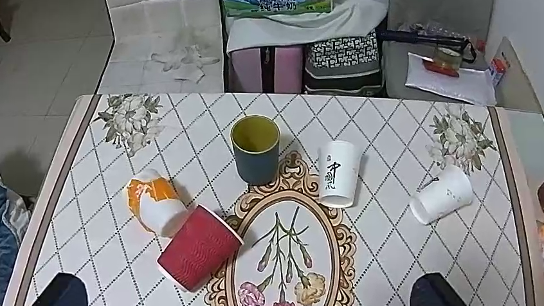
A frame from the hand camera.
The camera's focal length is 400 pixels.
If a strip of tape covers one side edge of the picture far enough to hide the red ribbed paper cup at pixel (199,247) but not the white paper cup at pixel (449,192), which edge is it on: right or left?
A) left
B) right
A
Camera's view: is rightward or leftward the way to push the white paper cup at pixel (449,192) so it ends up touching the orange-and-white cup at pixel (153,201)?
A) leftward
B) rightward
A
Reading the picture as a north-up map, is the red ribbed paper cup at pixel (199,247) further north than the white paper cup at pixel (449,192)?
A) no
B) yes
A
